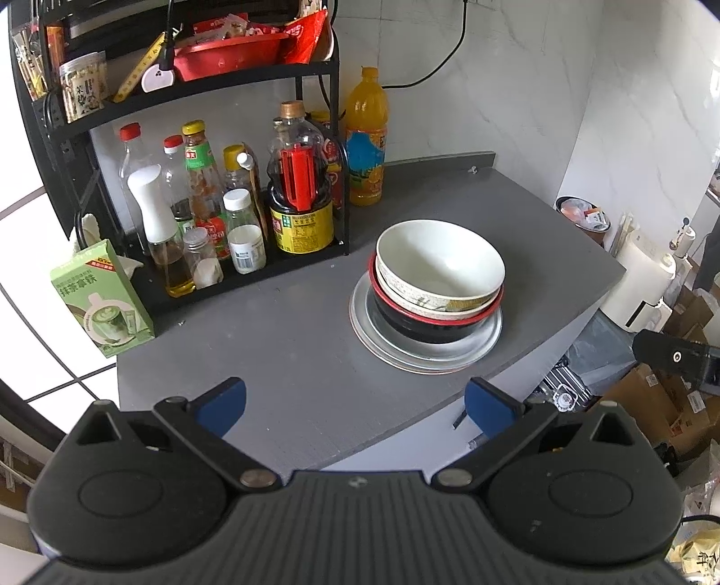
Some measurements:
<question>How much distance separates the camera from the spot at 206,303?</question>
<answer>~46.4 cm</answer>
<question>Next, the distance between the spot at 442,20 and the spot at 534,210.</question>
<answer>~49.3 cm</answer>
<question>How far is the spot at 170,58 from the spot at 528,560?</question>
<answer>~45.2 cm</answer>
<question>The spot at 535,323 is how far from the camera?</question>
<answer>~46.7 cm</answer>
<question>Measure how far the spot at 535,323 and the spot at 293,214 are from each other.</question>
<answer>~40.0 cm</answer>
<question>Quick one: depth of the spot at 528,560?</question>
<answer>~3.5 cm</answer>
